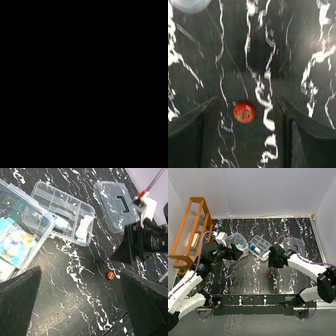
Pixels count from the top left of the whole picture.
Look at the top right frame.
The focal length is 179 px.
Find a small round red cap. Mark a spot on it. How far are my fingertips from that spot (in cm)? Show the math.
Where the fingertips would meet: at (246, 99), depth ~ 14.9 cm
Small round red cap: at (244, 112), depth ~ 21.2 cm
Forward = object depth - fingertip depth = 21.2 - 14.9 = 6.3 cm
Right of the fingertips ~ -0.6 cm
Down from the fingertips ~ 2.2 cm
Straight-line distance = sqrt(forward**2 + right**2 + down**2) = sqrt(6.3**2 + (-0.6)**2 + 2.2**2) = 6.7 cm
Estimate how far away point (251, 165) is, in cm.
26.6
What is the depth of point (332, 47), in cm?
16.9
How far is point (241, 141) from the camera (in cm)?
24.6
